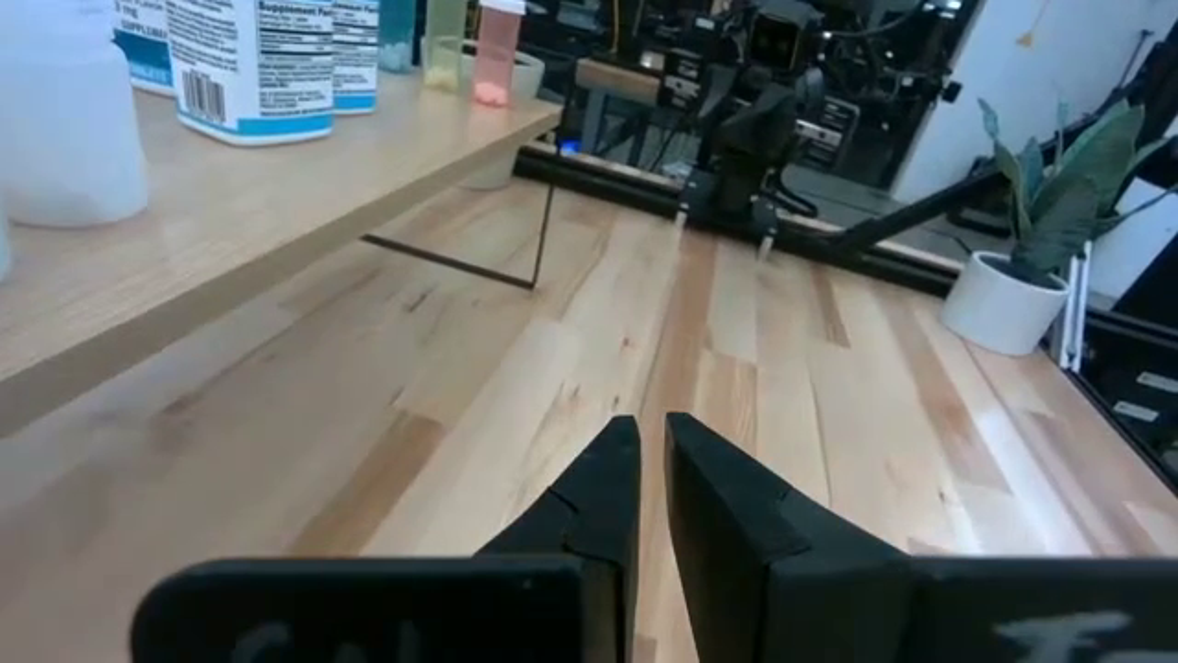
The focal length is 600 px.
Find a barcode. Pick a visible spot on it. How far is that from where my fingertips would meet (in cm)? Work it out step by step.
Where the fingertips would meet: at (650, 442), depth ~ 11.0 cm
Barcode: at (203, 91), depth ~ 21.4 cm
Ahead = object depth - fingertip depth = 21.4 - 11.0 = 10.4 cm
Right of the fingertips ~ -15.2 cm
Down from the fingertips ~ -10.9 cm
Straight-line distance = sqrt(ahead**2 + right**2 + down**2) = sqrt(10.4**2 + (-15.2)**2 + (-10.9)**2) = 21.4 cm
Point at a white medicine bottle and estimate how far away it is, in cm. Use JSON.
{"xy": [70, 148], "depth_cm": 13.9}
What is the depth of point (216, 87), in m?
0.211
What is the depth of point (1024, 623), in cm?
3.6
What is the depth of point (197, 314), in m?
0.141
